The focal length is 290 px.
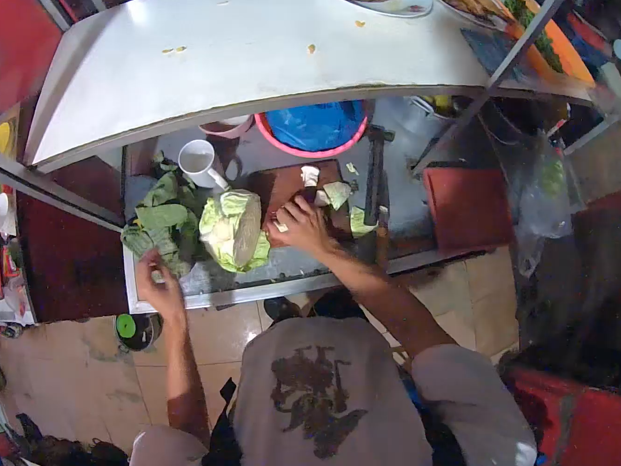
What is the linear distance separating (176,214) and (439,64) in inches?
21.68

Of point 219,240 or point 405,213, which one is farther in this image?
point 405,213

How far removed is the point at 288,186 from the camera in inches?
24.38

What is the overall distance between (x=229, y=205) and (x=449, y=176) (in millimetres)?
519

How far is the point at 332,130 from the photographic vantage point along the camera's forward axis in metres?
0.57

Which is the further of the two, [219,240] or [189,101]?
[219,240]

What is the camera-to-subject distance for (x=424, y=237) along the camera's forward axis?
640 millimetres

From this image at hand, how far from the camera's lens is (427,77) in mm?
335

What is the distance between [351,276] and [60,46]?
73.2cm

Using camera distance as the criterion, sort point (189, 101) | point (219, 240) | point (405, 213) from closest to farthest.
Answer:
1. point (189, 101)
2. point (219, 240)
3. point (405, 213)

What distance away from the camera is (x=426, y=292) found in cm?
156.3

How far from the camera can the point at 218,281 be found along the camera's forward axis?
0.61 meters

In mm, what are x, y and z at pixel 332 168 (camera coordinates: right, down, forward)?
(53, -147, 652)

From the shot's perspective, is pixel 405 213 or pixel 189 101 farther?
pixel 405 213

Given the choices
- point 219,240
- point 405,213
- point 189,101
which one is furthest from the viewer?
point 405,213

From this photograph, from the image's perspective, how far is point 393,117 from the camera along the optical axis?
2.276 feet

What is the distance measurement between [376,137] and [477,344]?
1.49 metres

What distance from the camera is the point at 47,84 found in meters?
0.29

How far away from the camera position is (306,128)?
0.55m

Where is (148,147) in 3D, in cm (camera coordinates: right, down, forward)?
(-41.7, -22.0, 63.6)

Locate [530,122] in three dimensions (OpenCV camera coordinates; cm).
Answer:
(63.5, -29.4, 59.0)

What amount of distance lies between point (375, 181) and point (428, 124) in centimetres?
26.4

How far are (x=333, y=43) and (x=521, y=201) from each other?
0.62m
